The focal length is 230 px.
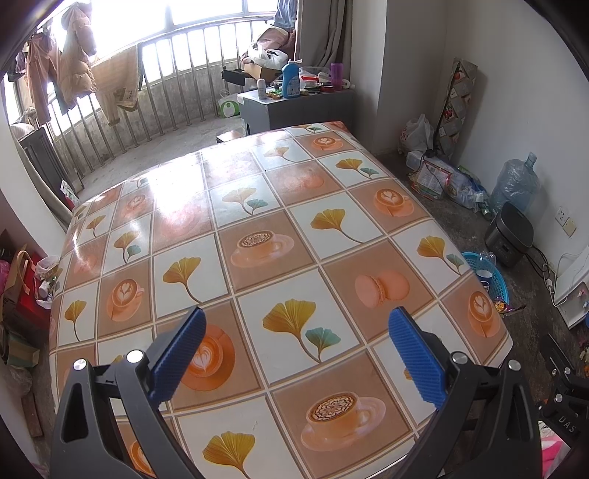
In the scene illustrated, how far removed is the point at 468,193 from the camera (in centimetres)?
94.0

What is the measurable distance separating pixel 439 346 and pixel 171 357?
0.343 ft

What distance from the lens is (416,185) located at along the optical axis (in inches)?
41.45

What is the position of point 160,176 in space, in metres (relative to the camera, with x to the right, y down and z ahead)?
(-0.268, -0.143, 0.377)

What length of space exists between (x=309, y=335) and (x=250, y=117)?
1.133m

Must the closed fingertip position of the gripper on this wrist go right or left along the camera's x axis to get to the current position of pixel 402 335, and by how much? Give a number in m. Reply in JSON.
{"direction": "right", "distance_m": 0.050}

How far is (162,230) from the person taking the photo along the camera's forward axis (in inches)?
11.10

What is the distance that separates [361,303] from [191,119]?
7.632 feet

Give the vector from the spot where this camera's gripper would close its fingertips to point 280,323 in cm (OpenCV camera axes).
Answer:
(-1.3, 3.4, 7.0)

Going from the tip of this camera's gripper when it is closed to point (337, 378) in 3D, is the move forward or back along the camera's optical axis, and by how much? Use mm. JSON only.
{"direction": "forward", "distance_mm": 35}

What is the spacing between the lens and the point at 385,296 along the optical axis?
21.2 cm

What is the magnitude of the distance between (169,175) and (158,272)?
227mm

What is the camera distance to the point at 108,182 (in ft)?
4.294

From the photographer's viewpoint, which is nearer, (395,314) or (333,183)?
(395,314)

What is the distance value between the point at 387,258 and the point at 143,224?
347 mm

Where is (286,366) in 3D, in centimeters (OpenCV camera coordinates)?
(-0.7, 10.1, 17.5)

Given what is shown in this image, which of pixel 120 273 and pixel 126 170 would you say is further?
pixel 126 170

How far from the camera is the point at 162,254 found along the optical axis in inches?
10.06

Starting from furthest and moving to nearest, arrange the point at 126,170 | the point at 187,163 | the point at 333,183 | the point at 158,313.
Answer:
the point at 126,170, the point at 187,163, the point at 333,183, the point at 158,313

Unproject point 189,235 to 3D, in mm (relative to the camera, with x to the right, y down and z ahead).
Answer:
(-138, -17, 273)

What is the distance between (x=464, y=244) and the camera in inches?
32.42

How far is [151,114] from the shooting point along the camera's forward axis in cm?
154.2

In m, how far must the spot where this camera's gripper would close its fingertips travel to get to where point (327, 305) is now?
0.088

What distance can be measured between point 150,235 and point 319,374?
0.918 ft

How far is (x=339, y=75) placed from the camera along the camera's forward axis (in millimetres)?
923

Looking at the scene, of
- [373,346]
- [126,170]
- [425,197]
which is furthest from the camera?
[126,170]

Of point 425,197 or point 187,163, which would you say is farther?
point 425,197
